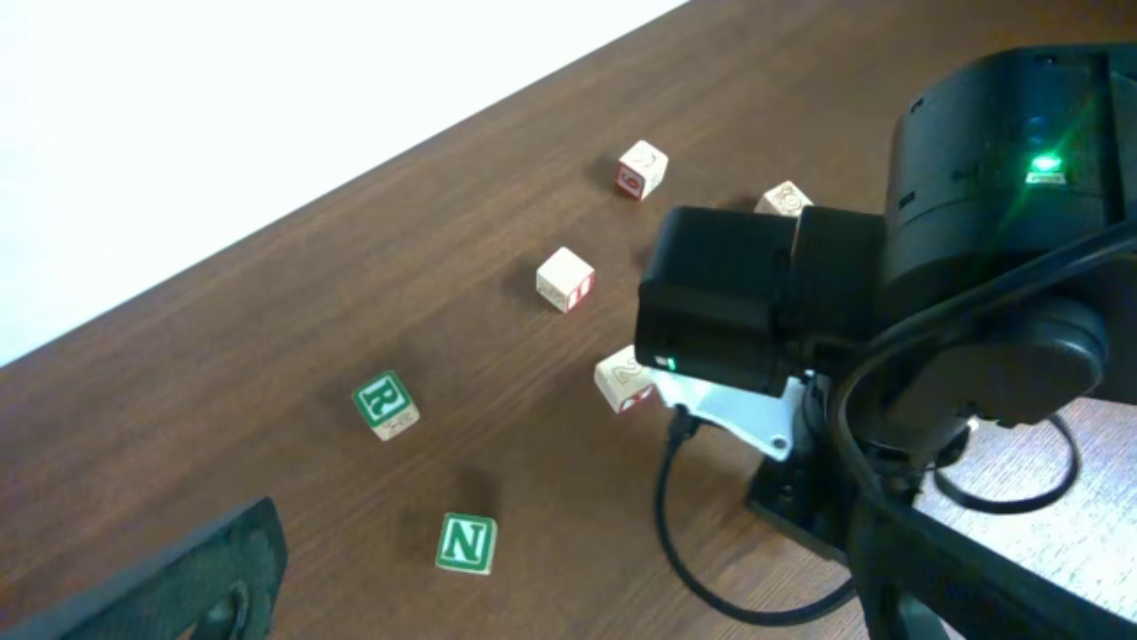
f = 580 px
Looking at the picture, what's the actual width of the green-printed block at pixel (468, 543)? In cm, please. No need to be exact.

3cm

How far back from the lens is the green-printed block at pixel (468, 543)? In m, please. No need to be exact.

0.34m

